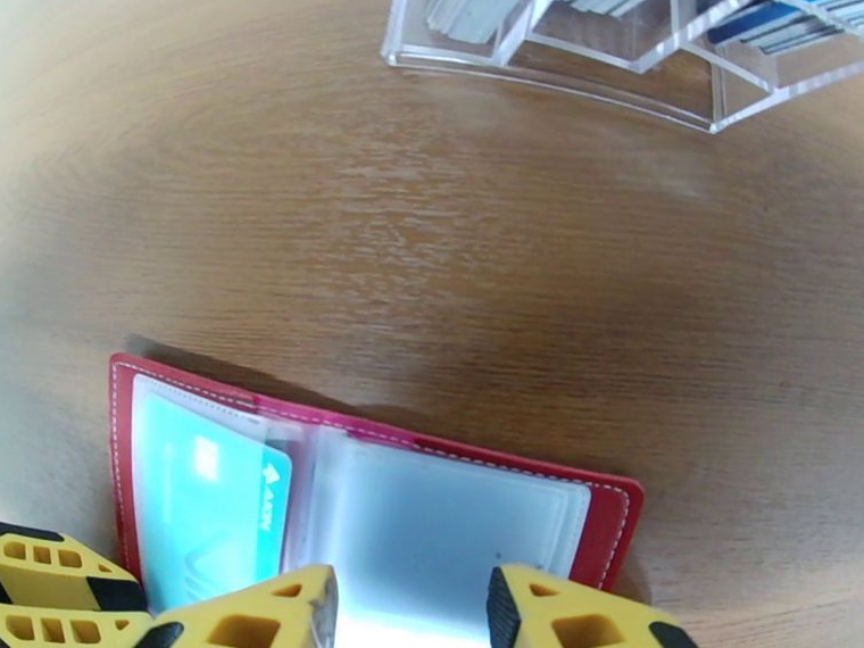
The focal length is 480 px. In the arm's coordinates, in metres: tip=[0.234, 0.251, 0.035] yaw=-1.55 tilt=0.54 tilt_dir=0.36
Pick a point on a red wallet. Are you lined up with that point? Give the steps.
Red wallet: pixel (559, 520)
Going straight down, the gripper lands at: (459, 528)
Offset right in the image: about 0.026 m
Offset up in the image: about 0.001 m
Image right, in the arm's axes = (cos(yaw), sin(yaw)) = (cos(-1.55), sin(-1.55)) = (0.021, -1.000)
Image up, in the arm's axes = (-sin(yaw), cos(yaw)) = (1.000, 0.021)
Move = offset right * image right + offset up * image up = 0.026 * (0.021, -1.000) + 0.001 * (1.000, 0.021) = (0.002, -0.026) m
Goal = tip + move = (0.234, 0.251) + (0.002, -0.026) = (0.236, 0.225) m
Distance to move = sqrt(0.002^2 + (-0.026)^2) = 0.026 m
Lined up (within 0.02 m)? 0.026 >= 0.02, so no
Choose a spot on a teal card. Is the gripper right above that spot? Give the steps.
Teal card: pixel (213, 488)
Going straight down, the gripper lands at: (459, 528)
Offset right in the image: about -0.071 m
Offset up in the image: about 0.004 m
Image right, in the arm's axes = (cos(yaw), sin(yaw)) = (cos(-1.55), sin(-1.55)) = (0.021, -1.000)
Image up, in the arm's axes = (-sin(yaw), cos(yaw)) = (1.000, 0.021)
Move = offset right * image right + offset up * image up = -0.071 * (0.021, -1.000) + 0.004 * (1.000, 0.021) = (0.003, 0.071) m
Goal = tip + move = (0.234, 0.251) + (0.003, 0.071) = (0.237, 0.322) m
Distance to move = sqrt(0.003^2 + 0.071^2) = 0.071 m
Lined up (within 0.02 m)? 0.071 >= 0.02, so no
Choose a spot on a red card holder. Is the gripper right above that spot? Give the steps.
Red card holder: pixel (604, 503)
Going straight down, the gripper lands at: (459, 528)
Offset right in the image: about 0.037 m
Offset up in the image: about 0.006 m
Image right, in the arm's axes = (cos(yaw), sin(yaw)) = (cos(-1.55), sin(-1.55)) = (0.021, -1.000)
Image up, in the arm's axes = (-sin(yaw), cos(yaw)) = (1.000, 0.021)
Move = offset right * image right + offset up * image up = 0.037 * (0.021, -1.000) + 0.006 * (1.000, 0.021) = (0.007, -0.037) m
Goal = tip + move = (0.234, 0.251) + (0.007, -0.037) = (0.241, 0.214) m
Distance to move = sqrt(0.007^2 + (-0.037)^2) = 0.038 m
Lined up (within 0.02 m)? 0.038 >= 0.02, so no
